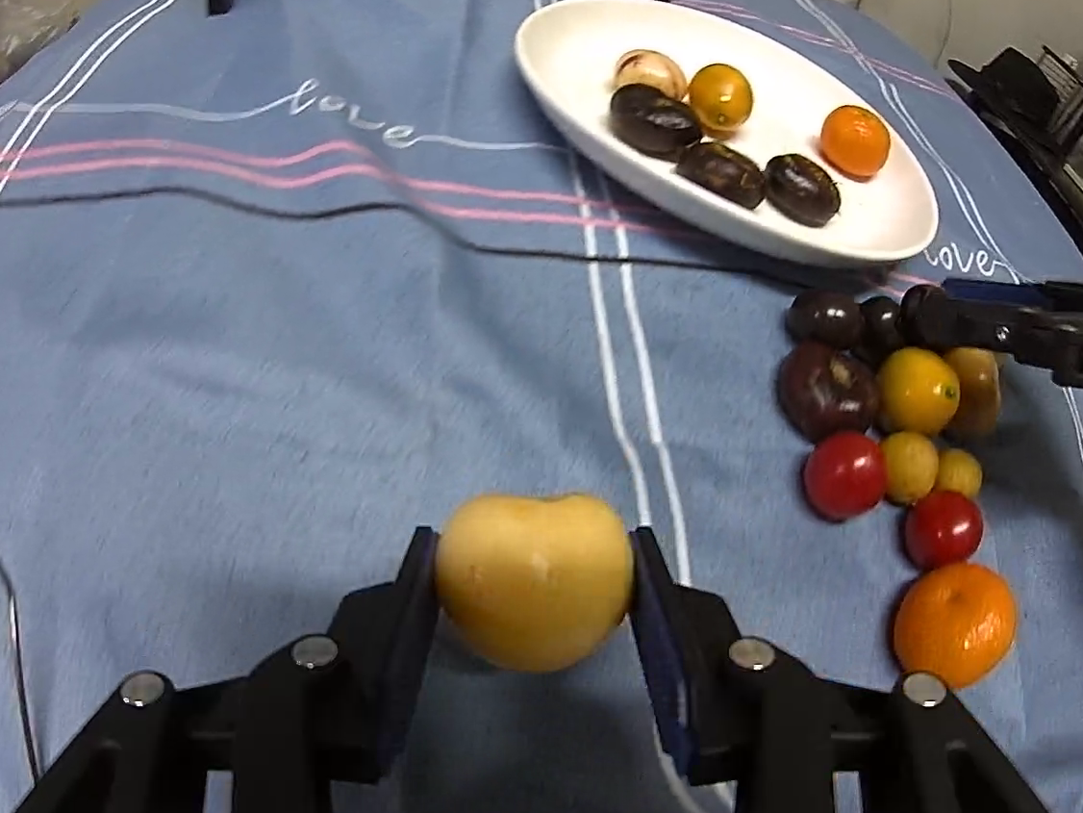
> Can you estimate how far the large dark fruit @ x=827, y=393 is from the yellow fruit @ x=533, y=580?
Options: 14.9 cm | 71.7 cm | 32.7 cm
14.9 cm
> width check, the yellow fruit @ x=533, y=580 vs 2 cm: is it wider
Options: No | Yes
Yes
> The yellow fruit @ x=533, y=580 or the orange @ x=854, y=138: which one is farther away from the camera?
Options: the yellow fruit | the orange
the orange
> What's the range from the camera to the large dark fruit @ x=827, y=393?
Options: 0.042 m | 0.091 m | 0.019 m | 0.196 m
0.196 m
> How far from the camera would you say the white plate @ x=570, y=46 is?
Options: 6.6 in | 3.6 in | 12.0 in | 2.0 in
12.0 in
